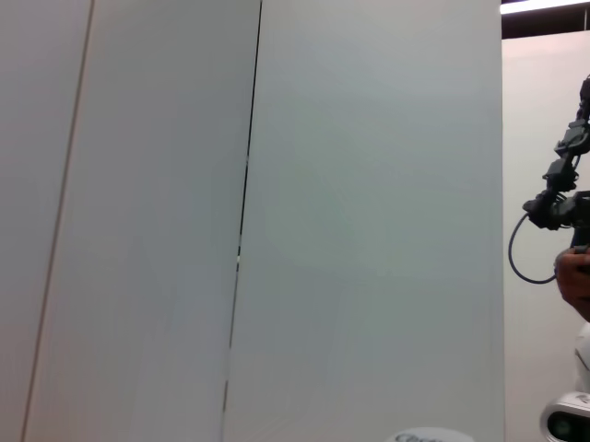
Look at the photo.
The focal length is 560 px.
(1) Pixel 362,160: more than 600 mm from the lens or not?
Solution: Yes.
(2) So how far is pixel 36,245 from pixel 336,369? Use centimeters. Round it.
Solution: Estimated: 48 cm.
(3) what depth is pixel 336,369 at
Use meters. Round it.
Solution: Maybe 0.83 m.
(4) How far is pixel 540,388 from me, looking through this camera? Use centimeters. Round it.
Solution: Its depth is about 213 cm.
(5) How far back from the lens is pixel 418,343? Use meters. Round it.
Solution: The camera is 0.80 m from pixel 418,343.
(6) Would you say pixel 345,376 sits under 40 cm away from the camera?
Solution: No.
